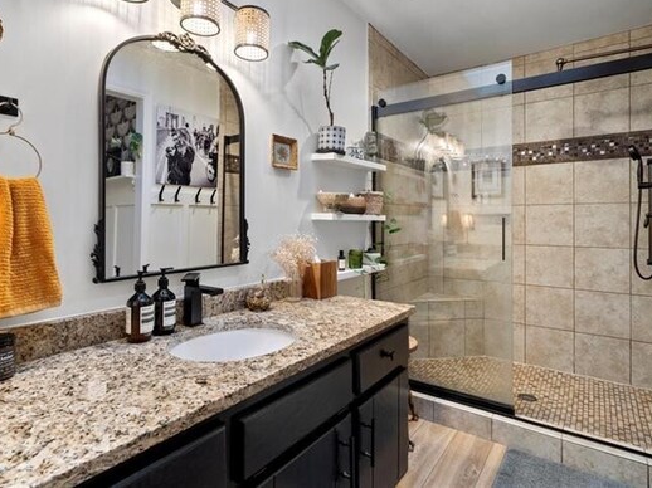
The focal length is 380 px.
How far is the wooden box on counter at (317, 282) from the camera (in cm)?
189.2
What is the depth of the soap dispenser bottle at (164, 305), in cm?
129.7
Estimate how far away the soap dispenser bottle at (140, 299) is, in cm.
121.0
